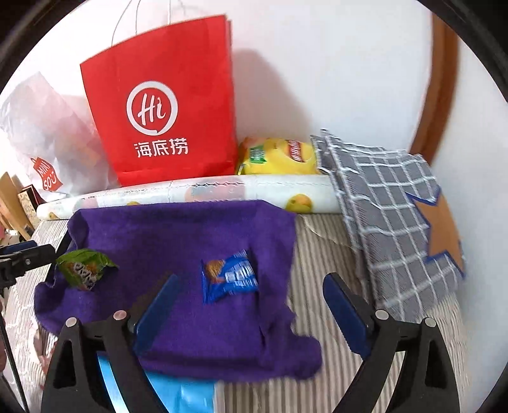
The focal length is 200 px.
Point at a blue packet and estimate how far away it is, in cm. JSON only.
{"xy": [230, 275], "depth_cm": 20.4}
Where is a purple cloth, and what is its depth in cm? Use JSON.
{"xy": [240, 337], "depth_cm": 17.1}
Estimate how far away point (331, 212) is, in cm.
28.5
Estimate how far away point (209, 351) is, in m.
0.162
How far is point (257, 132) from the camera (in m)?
0.371
